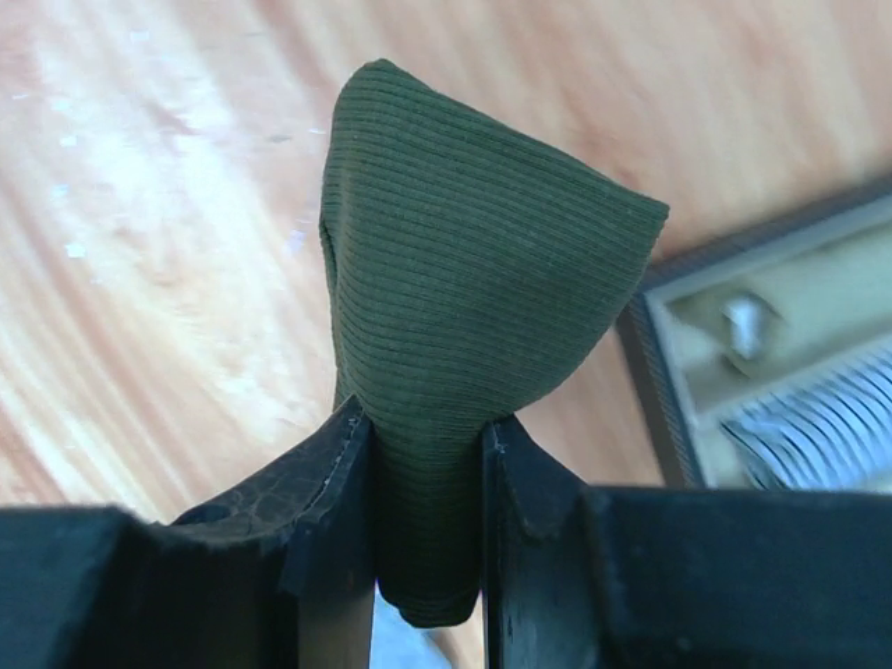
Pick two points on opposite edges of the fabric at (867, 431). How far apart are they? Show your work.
True span ≈ 4.4 cm
Endpoints: (843, 371), (885, 473)
Span in the image = sqrt((885 - 843)^2 + (473 - 371)^2) = 110 px
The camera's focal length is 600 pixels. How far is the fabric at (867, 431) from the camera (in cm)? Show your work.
Depth = focal length * true span / span in the image = 600 * 4.4 / 110 = 24.0 cm
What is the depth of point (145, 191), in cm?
26.2
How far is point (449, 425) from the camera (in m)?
0.114
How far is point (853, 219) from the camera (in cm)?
24.1
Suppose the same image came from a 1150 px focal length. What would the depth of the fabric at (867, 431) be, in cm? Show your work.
Depth = focal length * true span / span in the image = 1150 * 4.4 / 110 = 46.0 cm
